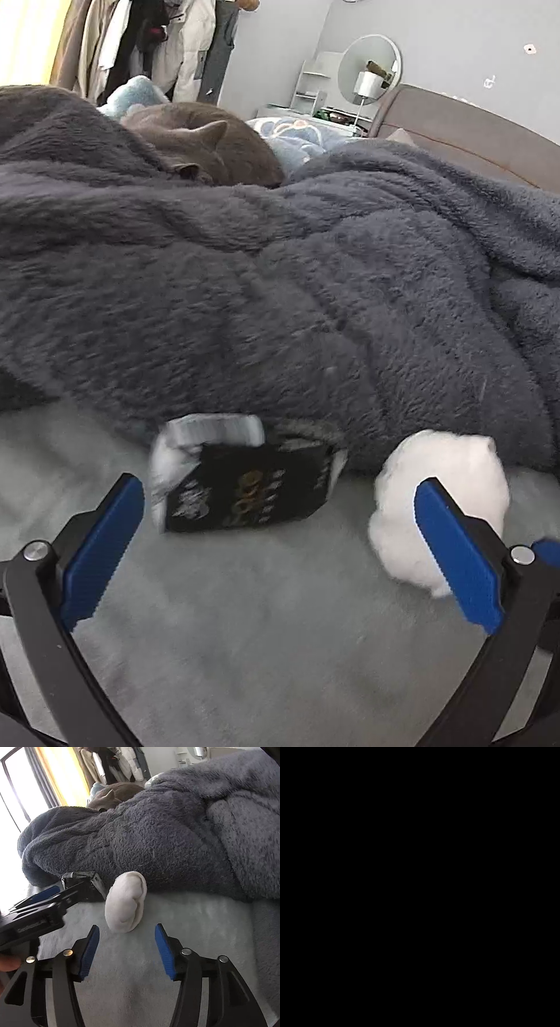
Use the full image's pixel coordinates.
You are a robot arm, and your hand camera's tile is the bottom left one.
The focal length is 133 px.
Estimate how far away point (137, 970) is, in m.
0.123
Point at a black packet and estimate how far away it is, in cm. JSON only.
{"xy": [93, 893], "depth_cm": 20.6}
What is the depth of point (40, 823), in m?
0.265
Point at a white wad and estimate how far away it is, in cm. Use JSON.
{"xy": [127, 902], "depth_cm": 13.5}
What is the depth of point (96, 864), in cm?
19.8
